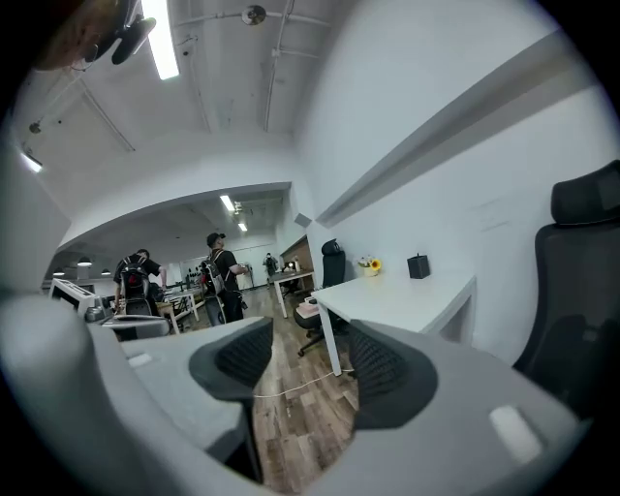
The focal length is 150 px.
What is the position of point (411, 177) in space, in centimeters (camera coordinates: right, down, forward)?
(60.7, -42.3, 73.6)

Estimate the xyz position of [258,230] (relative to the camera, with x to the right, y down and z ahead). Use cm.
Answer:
(-216.0, -70.8, 574.3)

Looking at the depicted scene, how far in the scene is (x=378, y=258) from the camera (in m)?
1.154

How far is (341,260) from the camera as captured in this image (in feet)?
4.722

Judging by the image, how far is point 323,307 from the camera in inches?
40.24

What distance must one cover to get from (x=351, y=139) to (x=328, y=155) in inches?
14.50

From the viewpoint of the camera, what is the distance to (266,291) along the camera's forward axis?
5.383m

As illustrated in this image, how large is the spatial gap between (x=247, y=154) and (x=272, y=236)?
13.386 feet

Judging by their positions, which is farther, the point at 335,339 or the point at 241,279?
the point at 241,279

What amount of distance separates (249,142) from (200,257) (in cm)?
508.1

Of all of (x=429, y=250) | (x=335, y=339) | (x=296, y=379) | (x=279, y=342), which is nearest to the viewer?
(x=429, y=250)

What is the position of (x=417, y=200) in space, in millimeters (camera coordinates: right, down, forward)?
(632, -283, 739)

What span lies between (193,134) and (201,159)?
2.063 ft

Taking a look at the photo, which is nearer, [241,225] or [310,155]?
[310,155]

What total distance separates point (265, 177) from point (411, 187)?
5.925 ft

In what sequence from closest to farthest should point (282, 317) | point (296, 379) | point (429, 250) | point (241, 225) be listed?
point (429, 250)
point (296, 379)
point (282, 317)
point (241, 225)

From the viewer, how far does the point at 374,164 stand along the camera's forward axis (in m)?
0.796

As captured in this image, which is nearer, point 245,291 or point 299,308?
point 299,308

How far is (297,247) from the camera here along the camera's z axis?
385.5 centimetres

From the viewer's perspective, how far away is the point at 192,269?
471.9 cm

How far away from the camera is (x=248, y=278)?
18.496 ft

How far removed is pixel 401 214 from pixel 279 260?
17.839ft

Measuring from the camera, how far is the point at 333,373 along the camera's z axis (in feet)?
3.272
